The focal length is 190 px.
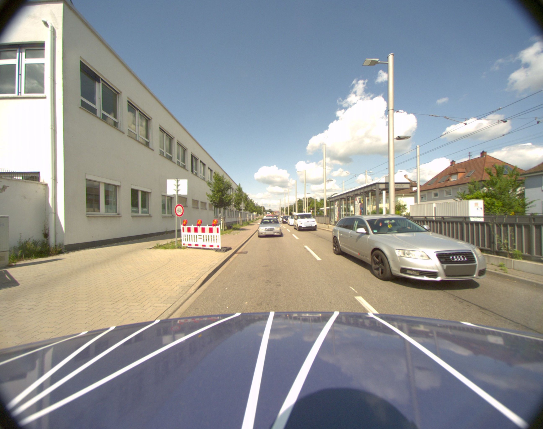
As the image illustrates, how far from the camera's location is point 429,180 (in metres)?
39.9

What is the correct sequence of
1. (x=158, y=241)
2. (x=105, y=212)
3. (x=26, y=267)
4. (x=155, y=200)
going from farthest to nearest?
(x=155, y=200) → (x=158, y=241) → (x=105, y=212) → (x=26, y=267)

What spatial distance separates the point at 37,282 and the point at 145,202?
9.27 meters

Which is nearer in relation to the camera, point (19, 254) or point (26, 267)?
point (26, 267)

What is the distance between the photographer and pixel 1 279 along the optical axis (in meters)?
4.82

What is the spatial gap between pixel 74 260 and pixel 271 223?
12119 mm

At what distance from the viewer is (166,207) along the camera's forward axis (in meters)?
15.4

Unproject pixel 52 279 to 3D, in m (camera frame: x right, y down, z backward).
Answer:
(-5.56, 1.59, -4.80)

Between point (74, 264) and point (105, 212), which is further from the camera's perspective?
point (105, 212)

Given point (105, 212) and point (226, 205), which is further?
point (226, 205)

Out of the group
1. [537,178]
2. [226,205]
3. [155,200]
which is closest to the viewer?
[155,200]

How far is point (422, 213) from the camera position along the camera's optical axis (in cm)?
711

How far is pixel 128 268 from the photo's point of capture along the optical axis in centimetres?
587

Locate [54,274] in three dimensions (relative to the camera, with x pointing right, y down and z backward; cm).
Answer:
(-589, 158, -516)

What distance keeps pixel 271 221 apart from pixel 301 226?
367cm

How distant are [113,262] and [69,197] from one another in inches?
149

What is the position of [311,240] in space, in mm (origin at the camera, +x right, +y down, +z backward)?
(2509, 1533, -12272)

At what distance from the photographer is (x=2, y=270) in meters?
5.22

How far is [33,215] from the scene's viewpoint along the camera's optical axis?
7078 millimetres

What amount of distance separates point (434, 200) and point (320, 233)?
34349 mm

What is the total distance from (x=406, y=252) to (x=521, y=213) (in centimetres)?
3225

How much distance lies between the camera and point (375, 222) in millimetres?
5969

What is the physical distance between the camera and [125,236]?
10.7 m
